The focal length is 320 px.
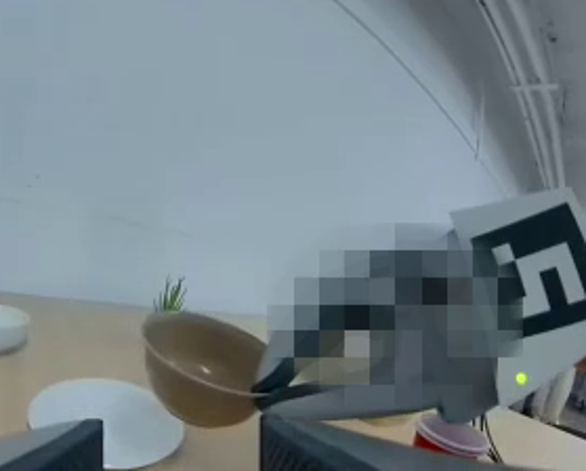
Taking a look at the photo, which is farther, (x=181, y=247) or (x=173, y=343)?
(x=181, y=247)

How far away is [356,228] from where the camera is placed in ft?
4.926

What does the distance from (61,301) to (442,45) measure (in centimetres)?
286.0

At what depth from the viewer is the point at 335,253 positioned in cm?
140.1

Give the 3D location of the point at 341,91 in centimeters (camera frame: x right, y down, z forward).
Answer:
(23.0, -61.7, 138.9)

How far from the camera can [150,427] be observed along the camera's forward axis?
0.258 m

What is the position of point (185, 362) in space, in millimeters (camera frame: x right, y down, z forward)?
(-88, 111, 249)

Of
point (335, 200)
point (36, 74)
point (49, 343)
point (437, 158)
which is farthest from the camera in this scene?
point (437, 158)

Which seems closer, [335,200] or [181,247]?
[181,247]

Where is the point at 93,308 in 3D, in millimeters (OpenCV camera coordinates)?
(-444, 164, 607)

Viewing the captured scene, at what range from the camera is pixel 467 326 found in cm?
16.2

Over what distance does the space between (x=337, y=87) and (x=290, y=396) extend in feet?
4.604

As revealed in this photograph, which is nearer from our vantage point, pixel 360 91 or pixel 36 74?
pixel 36 74

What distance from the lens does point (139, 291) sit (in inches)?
31.32

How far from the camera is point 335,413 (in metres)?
0.168

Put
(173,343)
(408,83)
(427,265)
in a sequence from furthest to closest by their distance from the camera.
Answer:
(408,83), (173,343), (427,265)

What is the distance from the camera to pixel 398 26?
1.790m

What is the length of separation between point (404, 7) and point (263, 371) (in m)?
2.391

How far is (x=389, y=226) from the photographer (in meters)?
1.724

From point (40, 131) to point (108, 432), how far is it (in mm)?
724

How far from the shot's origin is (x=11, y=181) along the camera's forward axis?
544 millimetres

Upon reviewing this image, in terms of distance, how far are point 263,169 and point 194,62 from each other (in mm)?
413

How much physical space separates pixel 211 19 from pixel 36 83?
1.938 feet
